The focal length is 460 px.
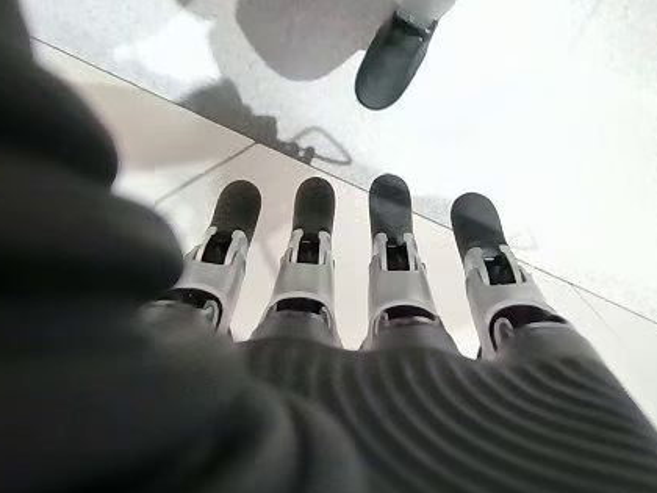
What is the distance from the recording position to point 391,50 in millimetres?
528

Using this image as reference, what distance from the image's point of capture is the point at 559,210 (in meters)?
0.617

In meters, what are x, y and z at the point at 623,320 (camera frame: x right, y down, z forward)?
(0.353, 0.086, 0.580)

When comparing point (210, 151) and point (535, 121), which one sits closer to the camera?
point (210, 151)

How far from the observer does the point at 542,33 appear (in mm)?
534

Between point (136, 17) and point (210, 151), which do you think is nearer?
point (210, 151)

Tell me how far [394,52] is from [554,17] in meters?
0.189

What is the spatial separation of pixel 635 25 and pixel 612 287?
329mm

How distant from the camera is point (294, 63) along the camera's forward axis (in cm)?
58.2

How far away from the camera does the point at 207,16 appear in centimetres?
57.7

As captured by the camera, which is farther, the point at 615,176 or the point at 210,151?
the point at 615,176

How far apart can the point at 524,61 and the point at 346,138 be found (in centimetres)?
23.4

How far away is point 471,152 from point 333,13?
9.82 inches

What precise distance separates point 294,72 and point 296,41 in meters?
0.039

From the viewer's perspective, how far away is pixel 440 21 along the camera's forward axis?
21.34 inches

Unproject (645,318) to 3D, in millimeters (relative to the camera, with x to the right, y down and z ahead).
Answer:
(420, 93, 642)

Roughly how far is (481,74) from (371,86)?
137mm

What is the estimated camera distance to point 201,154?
0.432 metres

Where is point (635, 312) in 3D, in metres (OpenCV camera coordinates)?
(0.412, 0.086, 0.649)

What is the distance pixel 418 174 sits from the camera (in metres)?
0.619

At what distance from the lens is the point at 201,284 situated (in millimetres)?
96
